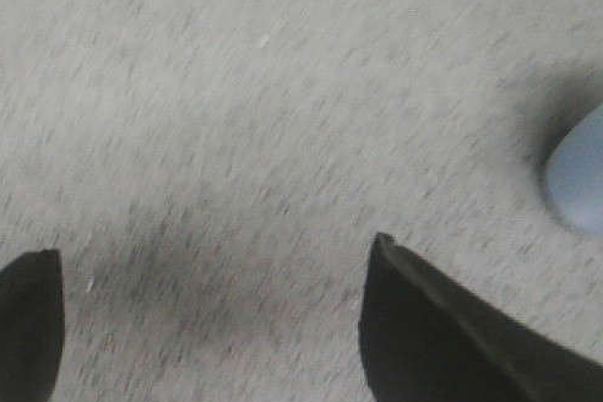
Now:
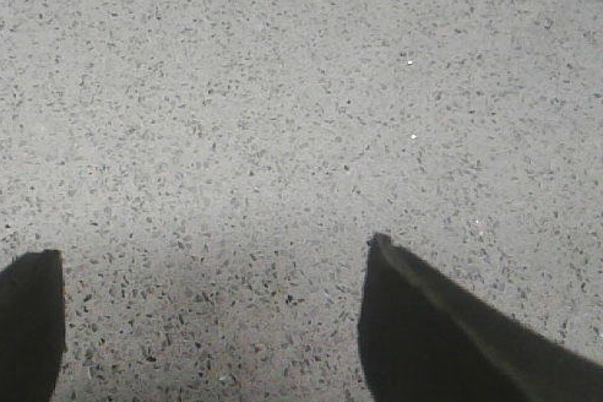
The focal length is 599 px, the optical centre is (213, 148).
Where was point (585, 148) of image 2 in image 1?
hidden
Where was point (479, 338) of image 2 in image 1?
on the gripper
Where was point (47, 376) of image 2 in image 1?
on the gripper
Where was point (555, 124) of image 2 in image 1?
hidden
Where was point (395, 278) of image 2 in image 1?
on the gripper
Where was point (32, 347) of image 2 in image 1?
on the gripper
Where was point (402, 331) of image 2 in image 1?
on the gripper
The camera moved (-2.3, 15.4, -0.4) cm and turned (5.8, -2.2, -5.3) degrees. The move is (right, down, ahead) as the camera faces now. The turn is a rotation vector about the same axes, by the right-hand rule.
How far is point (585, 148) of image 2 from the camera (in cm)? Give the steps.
In image 1: hidden, so can't triangulate
Estimated depth ~ 27.1 cm
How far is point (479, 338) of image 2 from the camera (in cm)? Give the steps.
In image 1: it moves with the camera, so can't triangulate
Estimated depth ~ 7.9 cm
